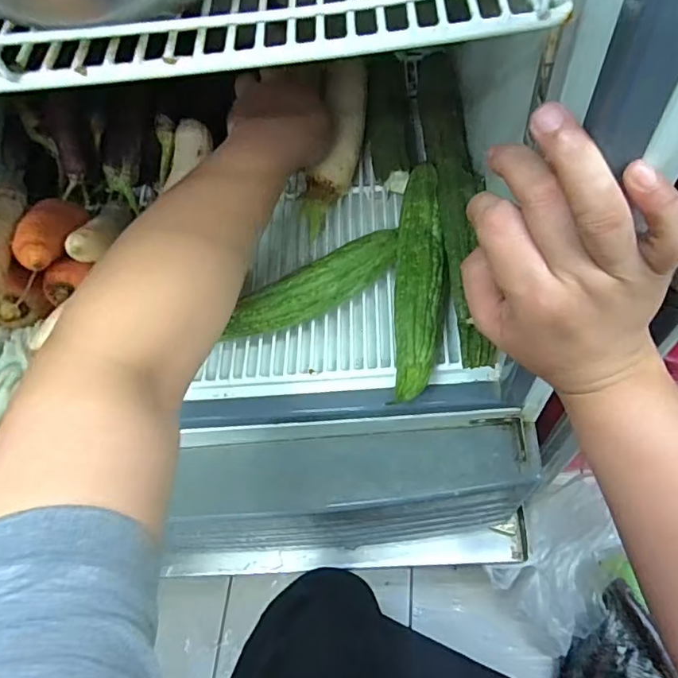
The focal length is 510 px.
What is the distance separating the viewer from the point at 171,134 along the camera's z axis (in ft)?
1.75

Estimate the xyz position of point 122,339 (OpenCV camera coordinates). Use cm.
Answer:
(-10.9, 0.1, 27.9)

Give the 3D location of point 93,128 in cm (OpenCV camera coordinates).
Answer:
(-22.7, -19.8, 51.7)

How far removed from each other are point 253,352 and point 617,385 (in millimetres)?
312

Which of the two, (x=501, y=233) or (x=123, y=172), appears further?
(x=123, y=172)

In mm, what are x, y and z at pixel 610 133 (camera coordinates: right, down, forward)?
(104, -79, 186)

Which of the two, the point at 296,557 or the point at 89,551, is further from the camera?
the point at 296,557

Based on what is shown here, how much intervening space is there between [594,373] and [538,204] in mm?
104

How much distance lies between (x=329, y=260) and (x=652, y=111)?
11.72 inches

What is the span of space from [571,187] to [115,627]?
24.4 cm

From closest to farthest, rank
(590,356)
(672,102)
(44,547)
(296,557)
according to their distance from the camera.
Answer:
(672,102), (44,547), (590,356), (296,557)

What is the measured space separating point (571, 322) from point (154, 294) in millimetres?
220

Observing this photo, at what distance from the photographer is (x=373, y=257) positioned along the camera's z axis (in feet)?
1.50

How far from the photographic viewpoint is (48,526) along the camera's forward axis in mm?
216

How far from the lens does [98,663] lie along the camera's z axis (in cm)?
19.0

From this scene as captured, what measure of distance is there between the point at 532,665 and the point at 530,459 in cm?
52.3

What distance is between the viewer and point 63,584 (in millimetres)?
200

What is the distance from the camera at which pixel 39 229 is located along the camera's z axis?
430 mm

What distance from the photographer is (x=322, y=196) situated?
51.4cm

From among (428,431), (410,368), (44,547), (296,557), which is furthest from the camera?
(296,557)

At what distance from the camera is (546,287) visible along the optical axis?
225 millimetres

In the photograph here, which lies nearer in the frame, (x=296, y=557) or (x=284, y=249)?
(x=284, y=249)

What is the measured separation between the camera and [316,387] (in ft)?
1.51
